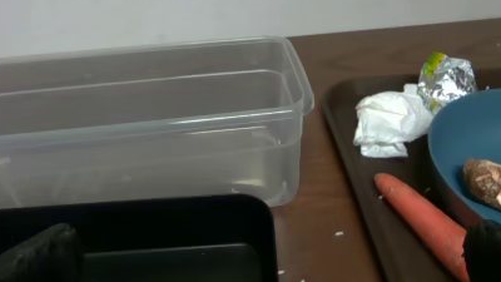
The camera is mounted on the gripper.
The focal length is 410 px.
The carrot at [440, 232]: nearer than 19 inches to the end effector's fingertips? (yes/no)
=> yes
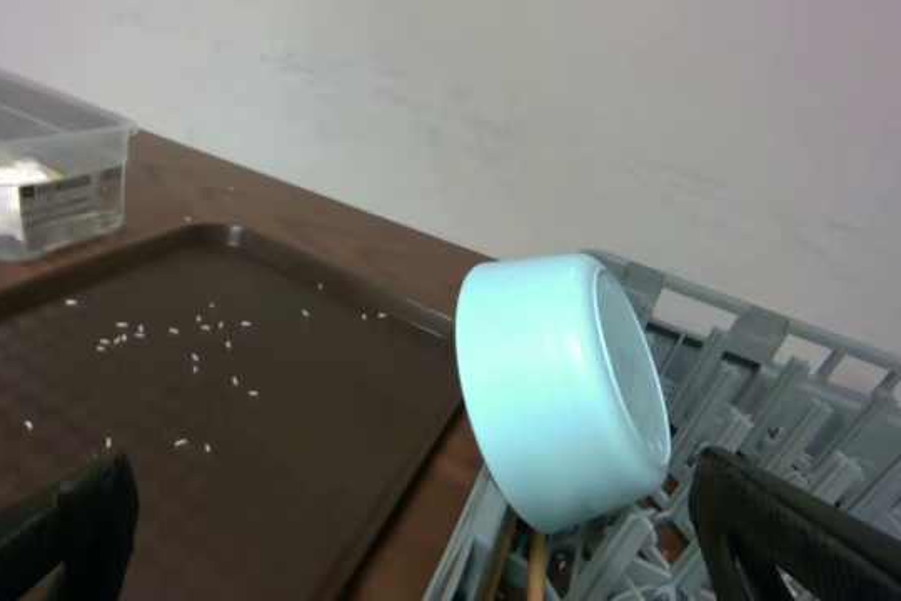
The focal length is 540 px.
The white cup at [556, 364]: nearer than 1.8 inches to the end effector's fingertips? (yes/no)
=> no
